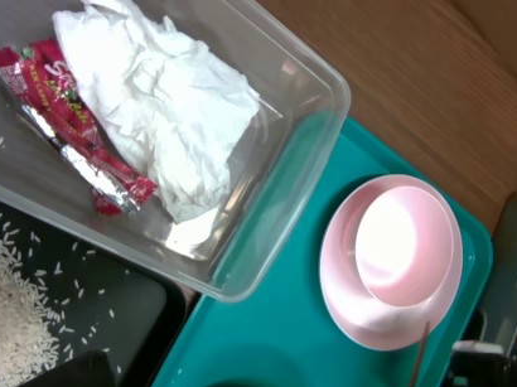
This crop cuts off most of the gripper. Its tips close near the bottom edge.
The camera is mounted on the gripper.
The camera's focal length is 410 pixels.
Prompt: Lining up with the red snack wrapper at (29, 68) — what's the left/right and up/down move for the gripper? [cm] Format: JSON Count left and down as positive.
Response: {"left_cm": 18.8, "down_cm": -4.9}

Prompt: If the end effector travels 10 cm straight along where it's pointed, does it stop short of the red snack wrapper at (29, 68)? Format: JSON
Response: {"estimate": true}

